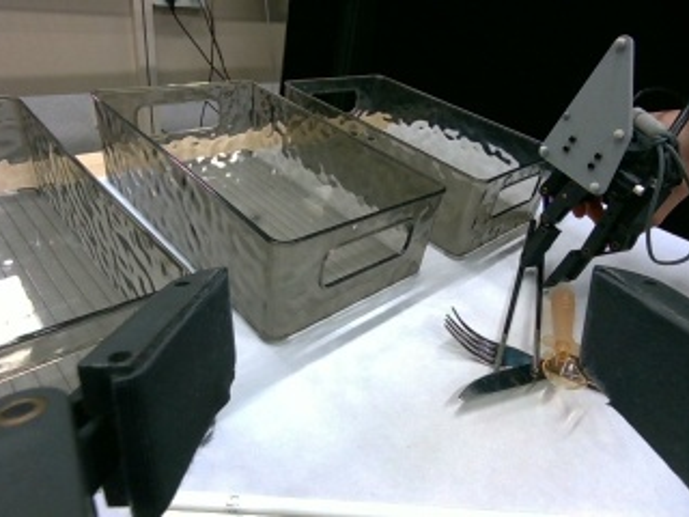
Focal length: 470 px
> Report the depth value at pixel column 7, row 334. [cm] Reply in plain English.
In this image, the depth of pixel column 7, row 334 is roughly 26.9 centimeters.
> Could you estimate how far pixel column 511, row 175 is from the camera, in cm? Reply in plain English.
The depth of pixel column 511, row 175 is 38.5 centimeters.
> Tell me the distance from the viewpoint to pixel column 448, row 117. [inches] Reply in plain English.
From the lens, pixel column 448, row 117 is about 21.2 inches away.
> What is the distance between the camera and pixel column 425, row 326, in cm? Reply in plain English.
Relative to the camera, pixel column 425, row 326 sits at a depth of 32.7 centimeters.
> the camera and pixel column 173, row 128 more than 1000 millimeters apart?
no
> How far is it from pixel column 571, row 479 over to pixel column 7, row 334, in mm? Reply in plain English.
Pixel column 571, row 479 and pixel column 7, row 334 are 319 millimeters apart.
